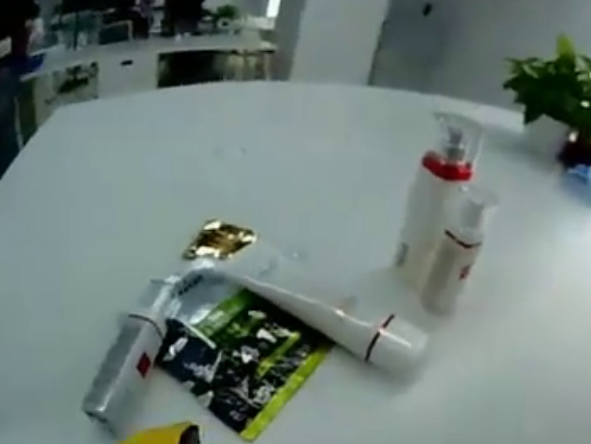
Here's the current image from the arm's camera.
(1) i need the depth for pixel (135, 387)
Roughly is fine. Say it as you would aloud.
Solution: Eight inches
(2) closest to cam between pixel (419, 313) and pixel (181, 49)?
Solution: Pixel (419, 313)
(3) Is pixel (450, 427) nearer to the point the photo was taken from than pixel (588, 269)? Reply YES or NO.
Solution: YES
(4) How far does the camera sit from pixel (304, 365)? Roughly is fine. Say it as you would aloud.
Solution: Ten inches
